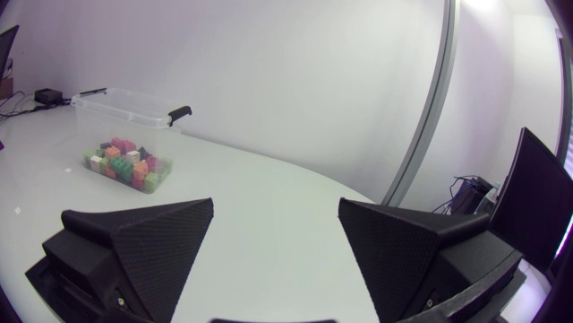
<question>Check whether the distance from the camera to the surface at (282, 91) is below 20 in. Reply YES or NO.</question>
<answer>NO</answer>
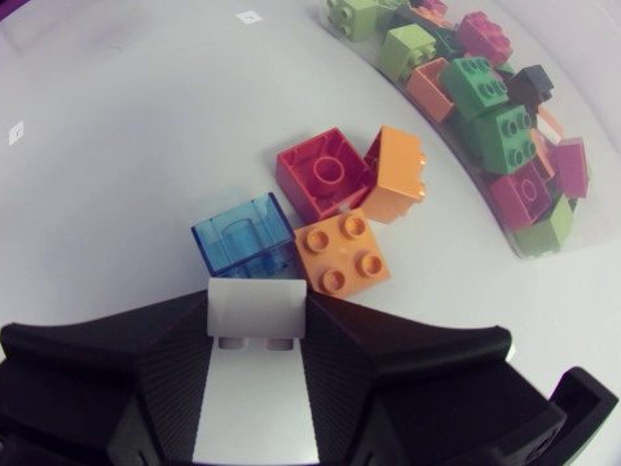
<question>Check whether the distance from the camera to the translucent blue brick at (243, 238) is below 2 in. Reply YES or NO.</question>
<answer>NO</answer>
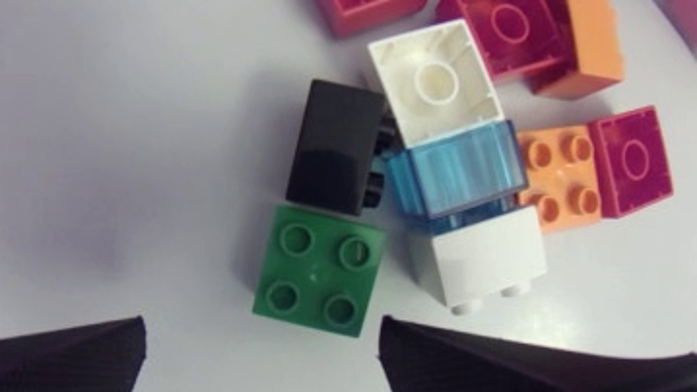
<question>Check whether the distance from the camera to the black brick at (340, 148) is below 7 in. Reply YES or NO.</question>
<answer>YES</answer>
